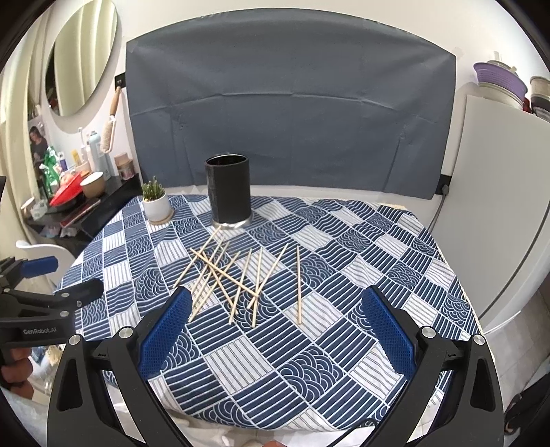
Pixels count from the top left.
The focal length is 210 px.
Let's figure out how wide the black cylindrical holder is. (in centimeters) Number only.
9.8
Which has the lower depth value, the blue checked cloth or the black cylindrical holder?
blue checked cloth
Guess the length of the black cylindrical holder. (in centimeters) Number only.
19.0
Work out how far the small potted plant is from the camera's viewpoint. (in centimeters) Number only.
50.0
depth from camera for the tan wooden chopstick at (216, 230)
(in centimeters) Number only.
50.6
